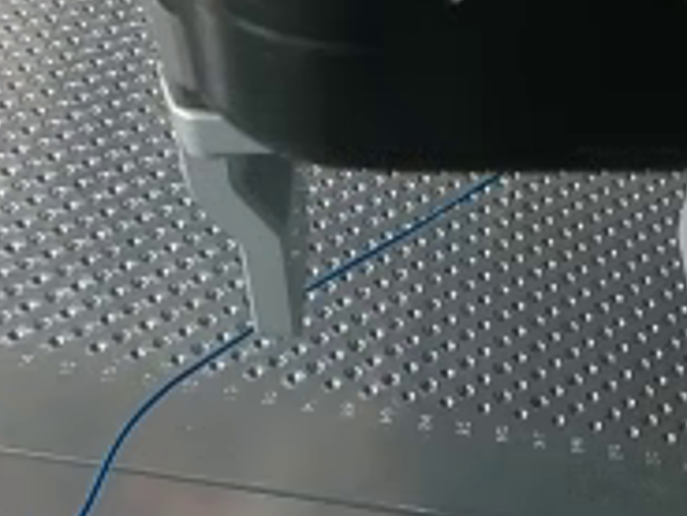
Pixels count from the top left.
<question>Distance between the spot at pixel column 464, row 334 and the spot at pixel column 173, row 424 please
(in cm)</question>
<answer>16.9 cm</answer>
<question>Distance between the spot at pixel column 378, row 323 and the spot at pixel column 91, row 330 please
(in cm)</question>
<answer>15.1 cm</answer>
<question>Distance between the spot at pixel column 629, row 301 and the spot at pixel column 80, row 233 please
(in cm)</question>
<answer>31.6 cm</answer>
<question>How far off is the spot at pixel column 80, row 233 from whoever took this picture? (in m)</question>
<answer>0.636 m</answer>
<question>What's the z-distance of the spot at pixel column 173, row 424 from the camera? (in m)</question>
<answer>0.551 m</answer>
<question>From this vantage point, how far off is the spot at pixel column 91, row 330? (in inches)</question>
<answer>23.1 in</answer>
